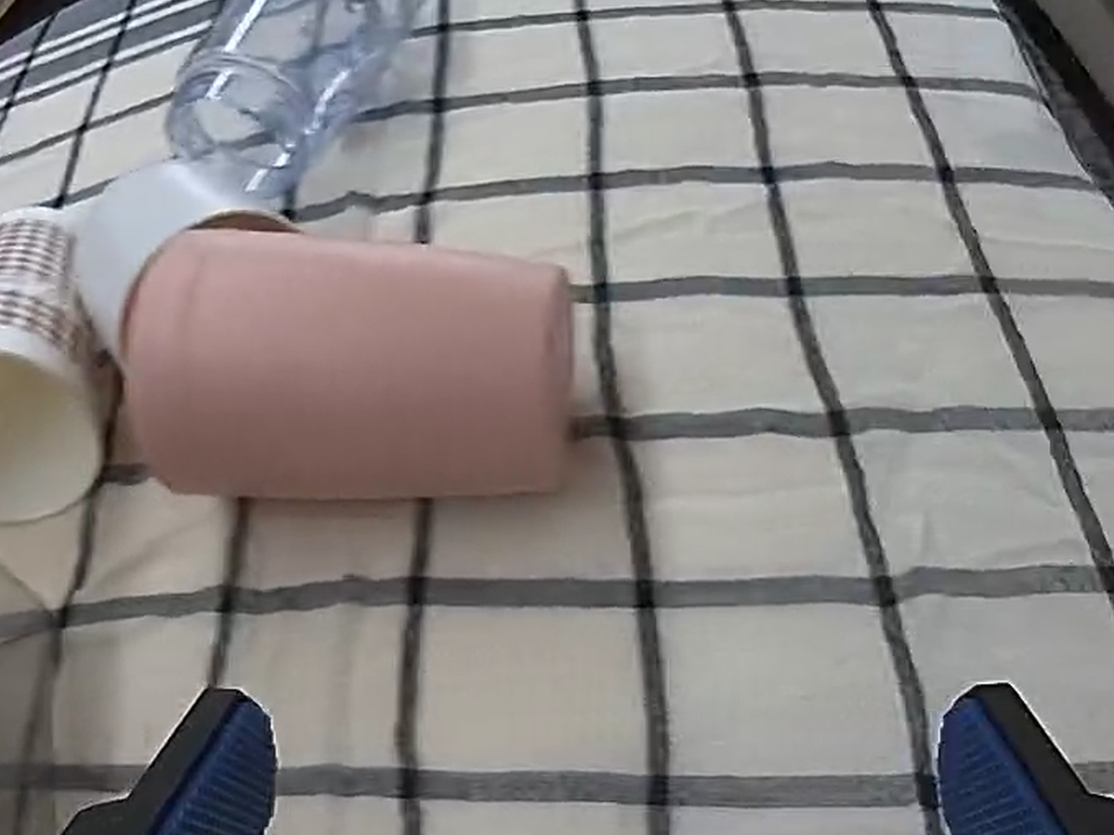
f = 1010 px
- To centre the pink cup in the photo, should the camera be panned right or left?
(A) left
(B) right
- (A)
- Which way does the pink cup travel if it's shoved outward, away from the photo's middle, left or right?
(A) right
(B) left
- (B)
